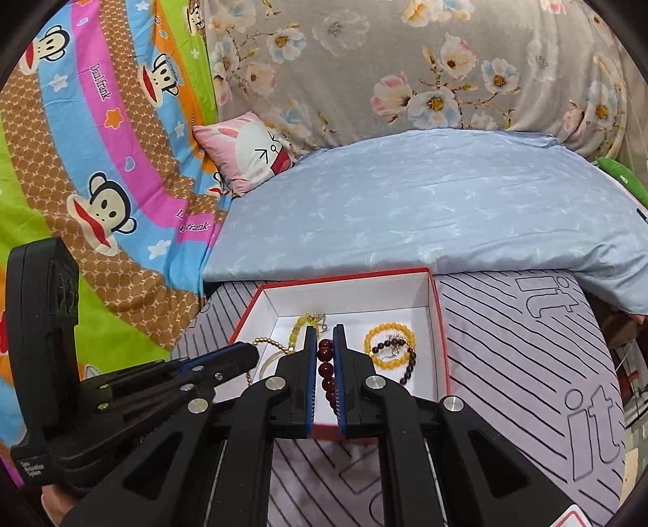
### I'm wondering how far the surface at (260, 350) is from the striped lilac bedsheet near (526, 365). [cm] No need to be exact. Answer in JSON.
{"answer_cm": 34}

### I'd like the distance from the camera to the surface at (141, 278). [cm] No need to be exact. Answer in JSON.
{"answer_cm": 44}

